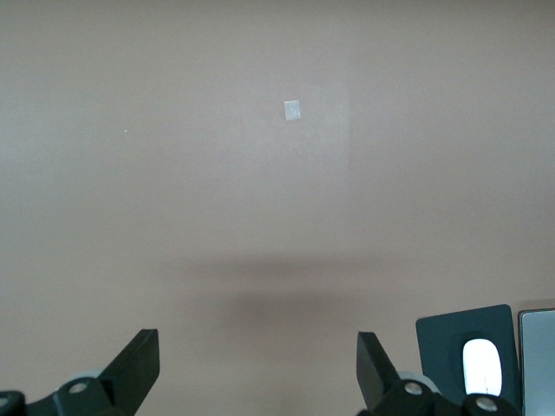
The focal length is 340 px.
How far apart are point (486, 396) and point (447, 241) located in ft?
1.680

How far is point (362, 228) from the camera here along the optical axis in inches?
22.13

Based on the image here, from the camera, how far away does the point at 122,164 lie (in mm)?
565

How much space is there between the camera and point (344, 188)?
0.557 meters

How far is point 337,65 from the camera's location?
0.539 metres

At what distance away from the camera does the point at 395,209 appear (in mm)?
558

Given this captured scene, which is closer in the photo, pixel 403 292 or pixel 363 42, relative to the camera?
pixel 363 42

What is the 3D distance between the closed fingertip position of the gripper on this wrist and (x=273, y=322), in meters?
0.437

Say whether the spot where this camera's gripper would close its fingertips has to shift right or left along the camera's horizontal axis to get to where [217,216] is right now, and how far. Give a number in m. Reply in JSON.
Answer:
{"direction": "left", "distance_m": 0.096}

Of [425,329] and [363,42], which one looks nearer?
[363,42]

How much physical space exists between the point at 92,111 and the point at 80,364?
44.7cm

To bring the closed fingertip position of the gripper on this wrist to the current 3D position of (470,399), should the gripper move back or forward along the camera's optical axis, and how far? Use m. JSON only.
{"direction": "back", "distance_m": 0.066}

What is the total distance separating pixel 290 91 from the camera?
546 mm

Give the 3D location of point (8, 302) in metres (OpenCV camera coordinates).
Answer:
(-0.483, 0.160, 0.592)

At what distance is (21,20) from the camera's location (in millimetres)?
547

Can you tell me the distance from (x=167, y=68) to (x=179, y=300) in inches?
15.36

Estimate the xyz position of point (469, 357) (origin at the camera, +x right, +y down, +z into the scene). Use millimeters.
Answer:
(318, 245, 559)

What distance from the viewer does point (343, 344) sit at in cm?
58.0

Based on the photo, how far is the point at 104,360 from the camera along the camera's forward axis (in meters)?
0.597

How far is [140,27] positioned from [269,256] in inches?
16.99

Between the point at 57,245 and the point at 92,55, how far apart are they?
1.074 ft

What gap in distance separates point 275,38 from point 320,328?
0.488 metres

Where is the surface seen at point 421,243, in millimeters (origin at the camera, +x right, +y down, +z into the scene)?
(237, 52, 561)

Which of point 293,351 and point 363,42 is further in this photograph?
point 293,351

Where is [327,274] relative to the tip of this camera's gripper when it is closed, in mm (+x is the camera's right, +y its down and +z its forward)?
(90, 44, 407)
